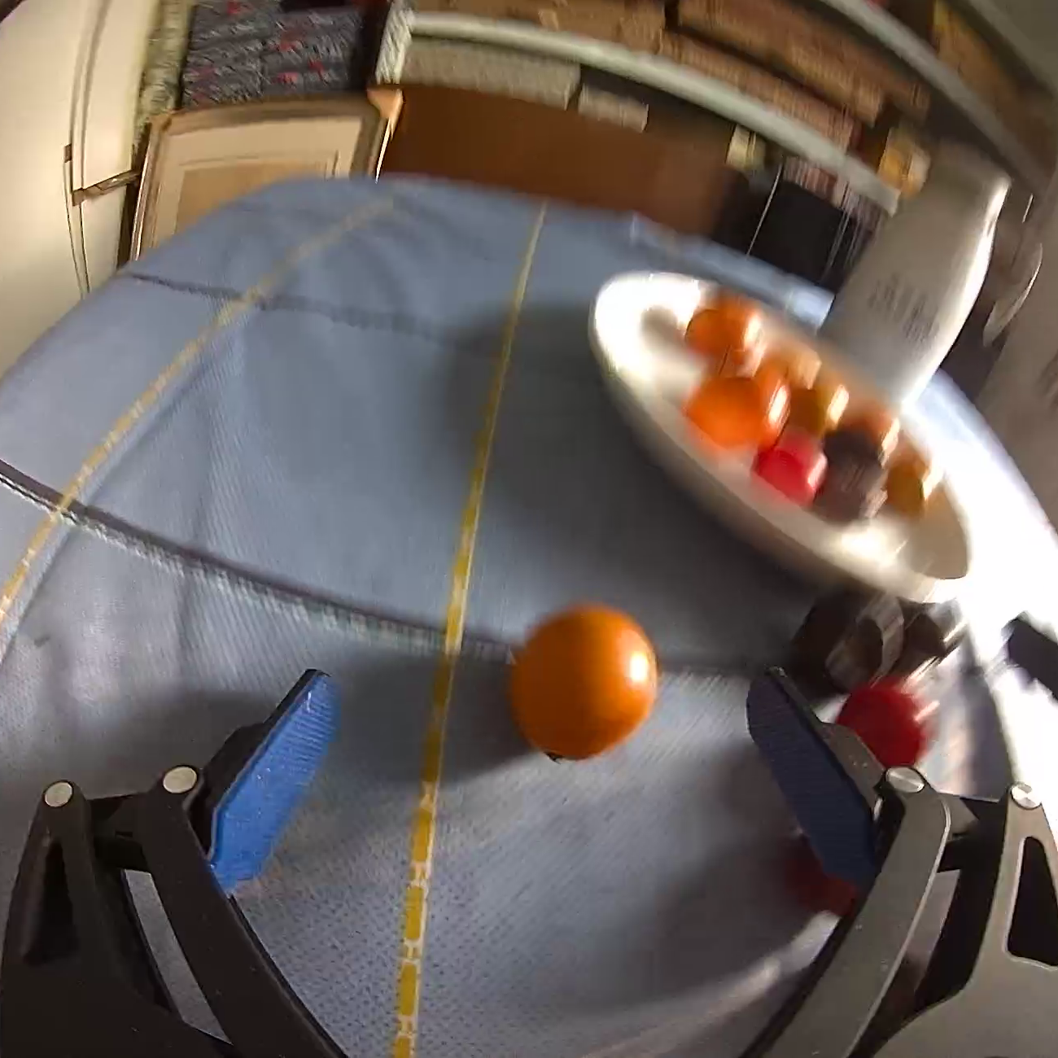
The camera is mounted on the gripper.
Query: Which way must the white plate at (917, 560) move to reach the orange fruit at (583, 684), left or right?
Result: left
Query: Suppose the red fruit at (881, 710) doesn't move. Would the white plate at (917, 560) have to travel farther from the camera or closer to the camera to reach it?
Result: closer
Query: Which side of the image would the orange fruit at (583, 684) move toward on its way to the red fruit at (881, 710), the left or the right?
Result: right
